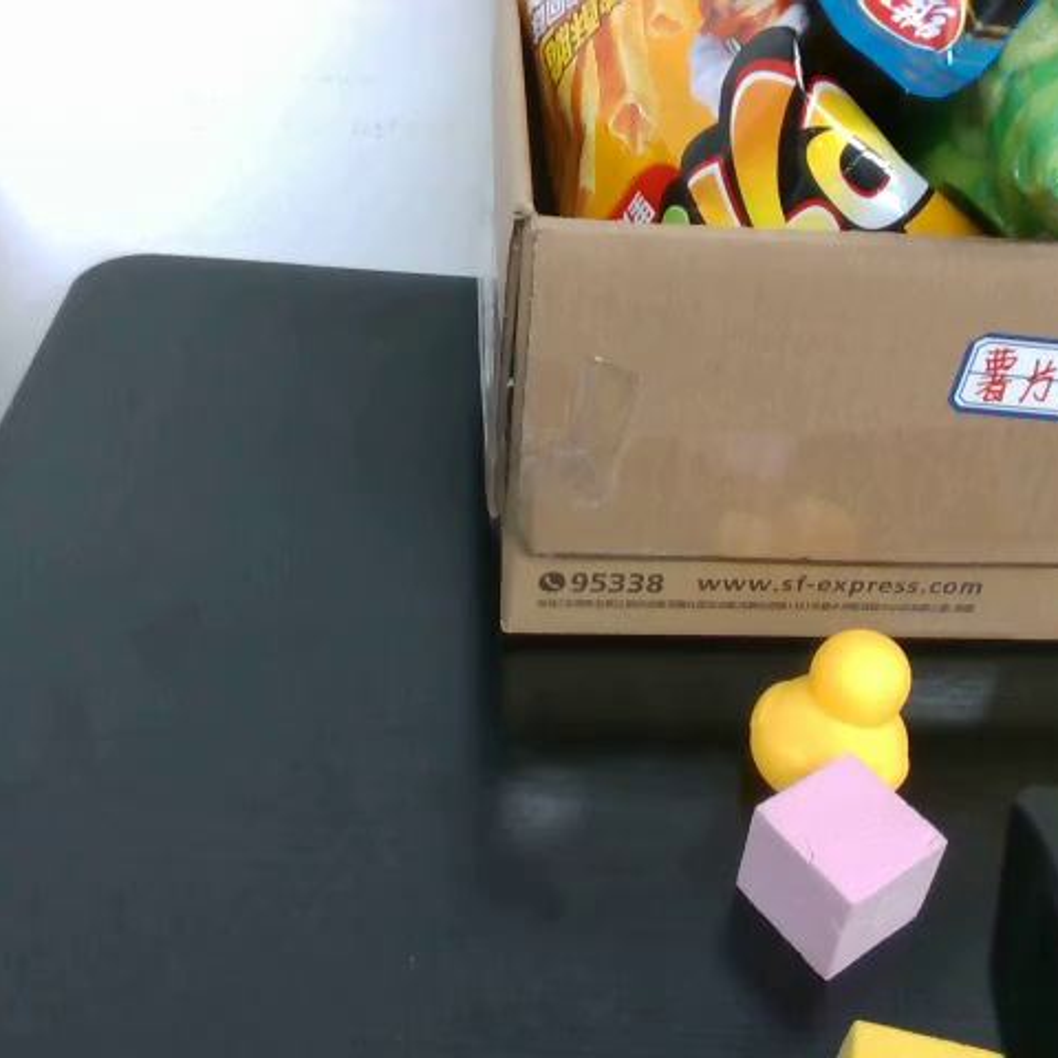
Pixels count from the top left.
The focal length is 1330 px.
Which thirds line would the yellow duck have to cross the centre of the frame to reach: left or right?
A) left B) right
A
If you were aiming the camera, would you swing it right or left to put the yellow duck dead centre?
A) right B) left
A
